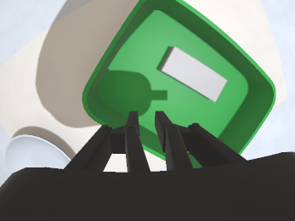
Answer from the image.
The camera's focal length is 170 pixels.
> does the spot at pixel [236, 1] exceed 8 cm in distance from the camera
Answer yes or no.
Yes.
> Give the depth of the block at [193, 73] relative to the camera.
20.2 cm.
> What's the z-distance of the bin at [161, 91] from the camera?
22.7 cm.
> Can you tell how far the spot at pixel [287, 43] is from the camera?
21.9 cm.
